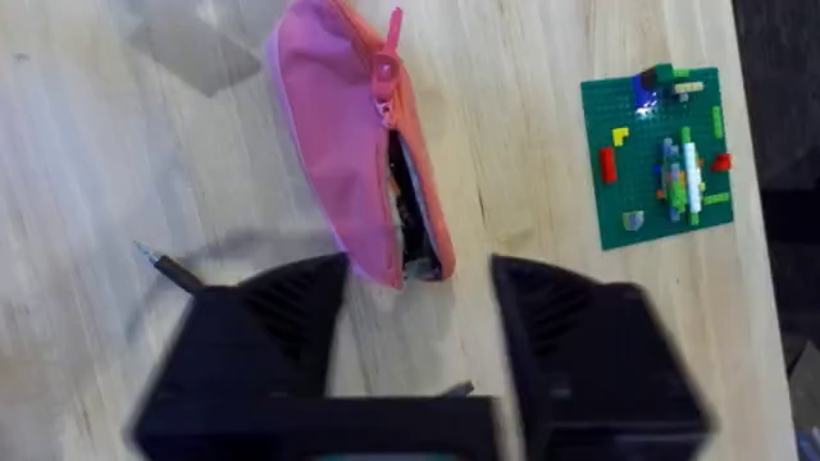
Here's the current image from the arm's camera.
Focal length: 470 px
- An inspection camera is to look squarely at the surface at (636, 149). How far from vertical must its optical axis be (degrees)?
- 2°
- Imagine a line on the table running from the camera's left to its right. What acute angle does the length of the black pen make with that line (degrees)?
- 42°
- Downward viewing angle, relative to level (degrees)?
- 75°
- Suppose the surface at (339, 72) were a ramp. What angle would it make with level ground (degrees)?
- 56°
